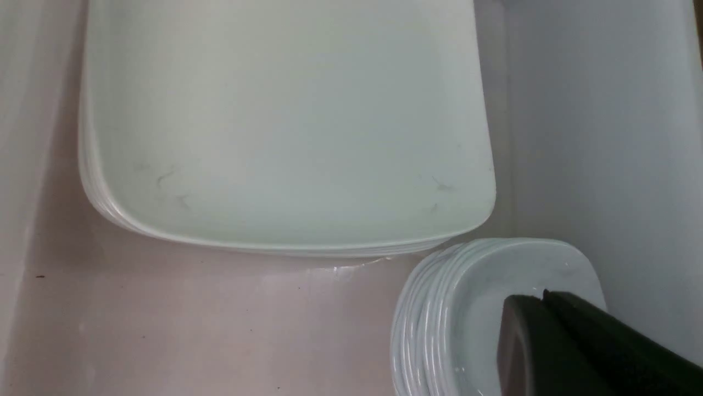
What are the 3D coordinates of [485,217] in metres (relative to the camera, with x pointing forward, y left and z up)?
(0.308, -0.082, -0.008)

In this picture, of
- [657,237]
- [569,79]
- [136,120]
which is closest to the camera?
[136,120]

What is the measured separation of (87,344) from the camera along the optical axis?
26.2cm

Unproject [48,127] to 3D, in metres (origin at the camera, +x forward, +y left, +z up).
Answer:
(0.271, 0.166, 0.042)

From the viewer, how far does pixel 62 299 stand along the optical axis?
261mm

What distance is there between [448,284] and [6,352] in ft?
0.747

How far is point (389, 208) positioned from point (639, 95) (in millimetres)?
186

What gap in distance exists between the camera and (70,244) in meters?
0.268

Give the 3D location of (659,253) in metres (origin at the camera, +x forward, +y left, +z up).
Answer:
(0.306, -0.188, -0.030)

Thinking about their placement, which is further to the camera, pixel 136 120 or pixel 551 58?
pixel 551 58

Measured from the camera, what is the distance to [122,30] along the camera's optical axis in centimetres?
25.4

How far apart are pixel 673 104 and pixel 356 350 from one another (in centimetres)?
25.4

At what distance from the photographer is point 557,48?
39.7 centimetres

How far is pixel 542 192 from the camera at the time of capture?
0.391 m

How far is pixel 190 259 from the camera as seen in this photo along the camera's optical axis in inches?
11.56

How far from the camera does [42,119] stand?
270 mm

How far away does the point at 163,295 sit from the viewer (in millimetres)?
283

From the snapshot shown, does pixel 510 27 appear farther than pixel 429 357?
Yes

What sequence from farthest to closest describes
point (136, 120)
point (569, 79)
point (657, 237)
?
point (569, 79)
point (657, 237)
point (136, 120)

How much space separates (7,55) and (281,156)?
0.492ft

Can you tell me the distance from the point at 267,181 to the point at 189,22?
0.104 metres

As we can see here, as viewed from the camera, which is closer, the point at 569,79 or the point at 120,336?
the point at 120,336

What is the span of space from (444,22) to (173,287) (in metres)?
0.245
